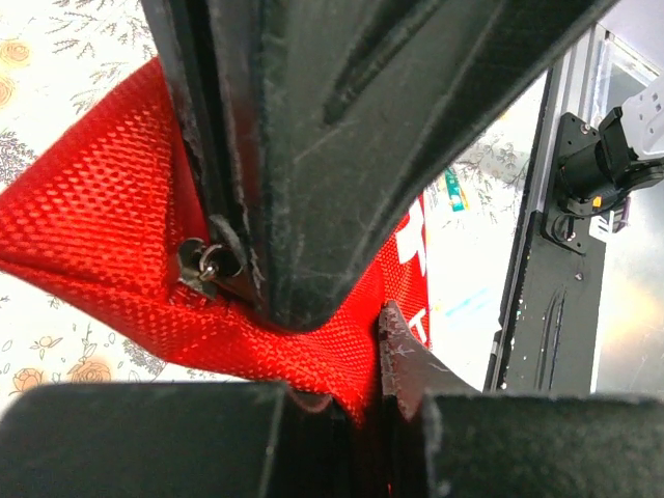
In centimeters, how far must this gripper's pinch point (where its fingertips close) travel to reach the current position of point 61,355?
30.9

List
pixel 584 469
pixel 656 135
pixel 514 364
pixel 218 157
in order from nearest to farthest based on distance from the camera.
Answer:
pixel 584 469
pixel 218 157
pixel 656 135
pixel 514 364

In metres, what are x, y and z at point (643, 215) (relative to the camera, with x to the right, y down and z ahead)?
(0.454, -0.050, 0.606)

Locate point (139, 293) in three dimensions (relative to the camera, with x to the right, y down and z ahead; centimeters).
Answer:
(-2.9, 0.7, 7.0)

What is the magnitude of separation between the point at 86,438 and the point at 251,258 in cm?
3.6

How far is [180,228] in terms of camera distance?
0.07 meters

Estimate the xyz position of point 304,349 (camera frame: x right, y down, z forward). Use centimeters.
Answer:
(-0.5, 1.8, 8.2)

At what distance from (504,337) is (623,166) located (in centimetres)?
22.8

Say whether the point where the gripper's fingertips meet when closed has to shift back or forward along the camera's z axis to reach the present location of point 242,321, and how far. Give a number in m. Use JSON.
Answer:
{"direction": "back", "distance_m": 0.073}

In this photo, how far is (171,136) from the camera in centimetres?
7.2

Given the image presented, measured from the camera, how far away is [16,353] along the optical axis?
13.82 inches

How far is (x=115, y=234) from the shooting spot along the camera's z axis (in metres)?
0.07

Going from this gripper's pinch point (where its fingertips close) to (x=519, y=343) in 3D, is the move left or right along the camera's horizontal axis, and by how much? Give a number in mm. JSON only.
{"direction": "right", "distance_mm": 200}

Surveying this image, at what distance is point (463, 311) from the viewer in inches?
17.71

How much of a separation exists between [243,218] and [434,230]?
441 millimetres

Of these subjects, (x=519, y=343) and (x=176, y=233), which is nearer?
(x=176, y=233)

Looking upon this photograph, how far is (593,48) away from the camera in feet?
2.18

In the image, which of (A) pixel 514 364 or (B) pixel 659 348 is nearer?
(A) pixel 514 364

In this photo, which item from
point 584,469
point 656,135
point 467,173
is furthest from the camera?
point 467,173

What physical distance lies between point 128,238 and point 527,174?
22.49 inches

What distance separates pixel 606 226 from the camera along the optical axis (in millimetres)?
575

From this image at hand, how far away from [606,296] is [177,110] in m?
0.61

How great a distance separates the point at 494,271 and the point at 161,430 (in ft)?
1.68

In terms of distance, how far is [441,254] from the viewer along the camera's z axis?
473mm

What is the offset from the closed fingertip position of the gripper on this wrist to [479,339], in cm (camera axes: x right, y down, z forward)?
(14.7, 7.7, 31.8)

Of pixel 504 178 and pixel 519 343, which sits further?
pixel 504 178

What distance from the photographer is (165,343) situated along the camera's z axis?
7.4 cm
